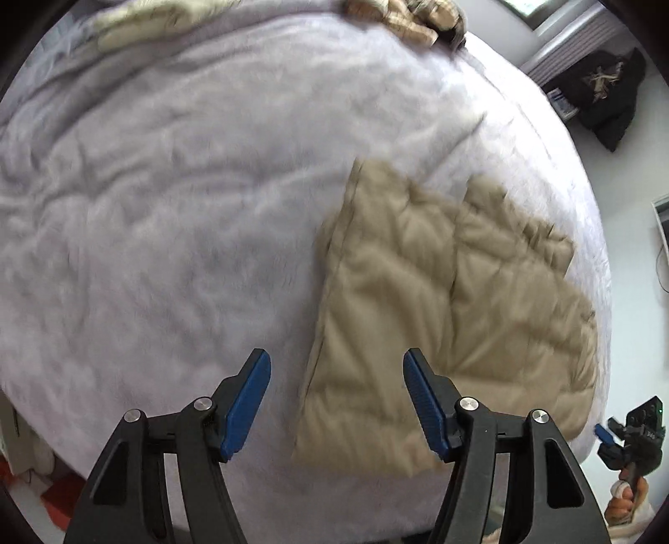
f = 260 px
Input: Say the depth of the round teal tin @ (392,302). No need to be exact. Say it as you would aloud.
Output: not in this picture
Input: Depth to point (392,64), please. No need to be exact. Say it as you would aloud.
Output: thirty-eight centimetres
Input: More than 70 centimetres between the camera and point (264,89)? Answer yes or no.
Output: no
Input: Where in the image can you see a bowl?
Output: not in the image
